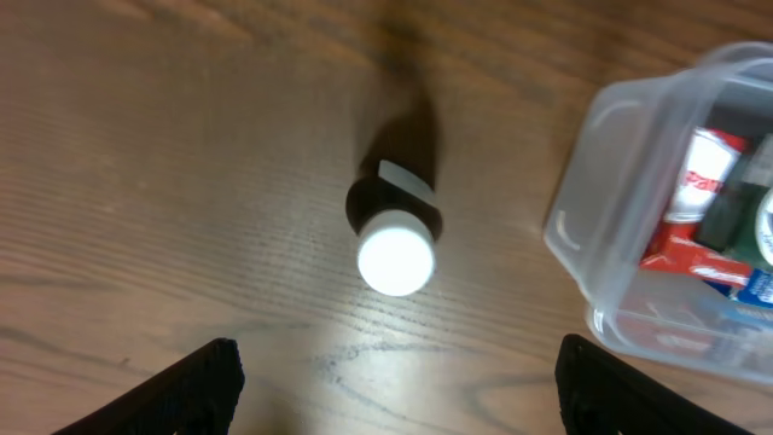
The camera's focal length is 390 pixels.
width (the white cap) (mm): 28
